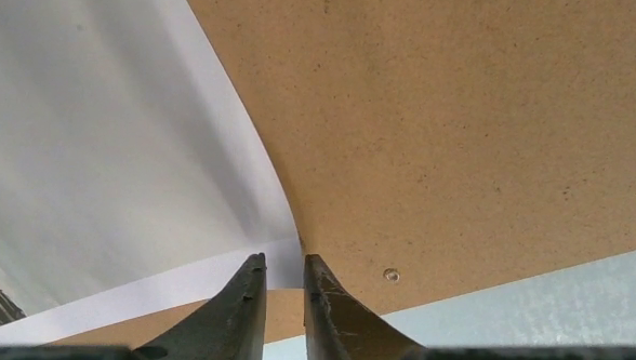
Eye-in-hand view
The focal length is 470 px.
Looking through the camera, the board at (x=495, y=109) is about 12 cm away.
distance from the spot at (x=264, y=76) to the board at (x=495, y=109) is roughly 6 cm
The spot at (x=162, y=129) sits 15 cm from the camera.
The spot at (x=264, y=76) has a depth from the camera of 13 cm.
The 3D distance between the spot at (x=522, y=74) and the spot at (x=312, y=214) comes to 7 cm.
Along the camera's viewing axis, the spot at (x=376, y=24) is 12 cm out.
The straight-line distance between the spot at (x=162, y=129) and the spot at (x=47, y=243) is 9 cm.
The distance from the camera to the spot at (x=312, y=214) is 15 cm.
